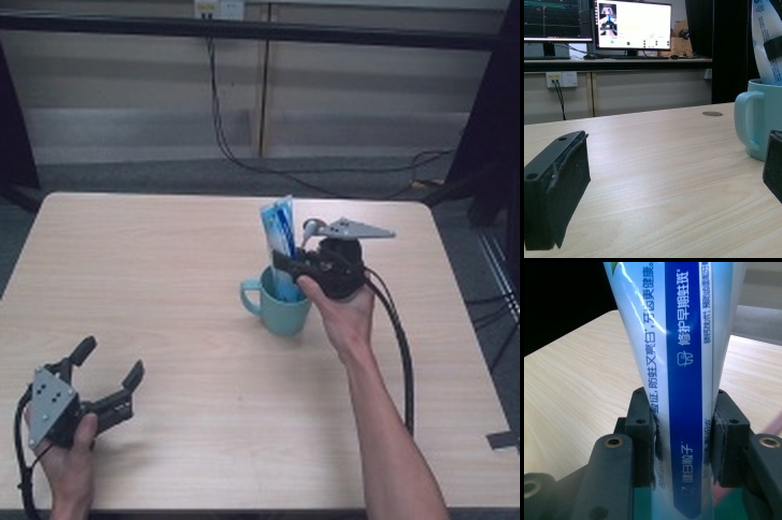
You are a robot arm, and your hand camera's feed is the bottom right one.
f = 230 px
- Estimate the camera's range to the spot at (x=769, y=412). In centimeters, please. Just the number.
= 26.2
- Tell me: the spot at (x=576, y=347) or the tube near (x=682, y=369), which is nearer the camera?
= tube near (x=682, y=369)
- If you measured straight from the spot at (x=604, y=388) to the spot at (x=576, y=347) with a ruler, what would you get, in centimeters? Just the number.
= 16.7
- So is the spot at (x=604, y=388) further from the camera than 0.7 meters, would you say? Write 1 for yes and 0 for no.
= 0
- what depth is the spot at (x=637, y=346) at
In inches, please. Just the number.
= 3.3
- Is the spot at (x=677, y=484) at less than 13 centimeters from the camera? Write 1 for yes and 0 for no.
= 1
